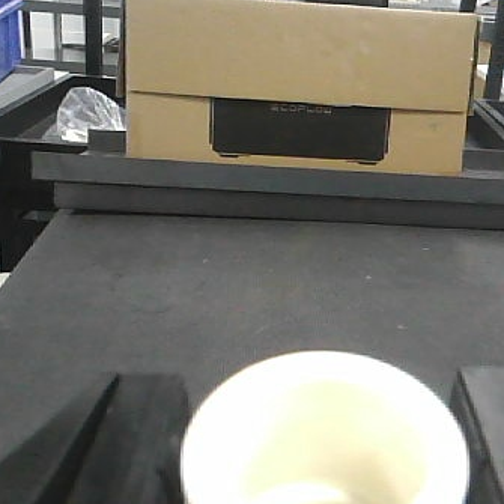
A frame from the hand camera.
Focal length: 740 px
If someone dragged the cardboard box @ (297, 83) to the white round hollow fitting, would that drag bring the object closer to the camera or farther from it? closer
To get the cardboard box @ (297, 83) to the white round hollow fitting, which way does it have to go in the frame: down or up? down
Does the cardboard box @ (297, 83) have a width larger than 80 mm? yes
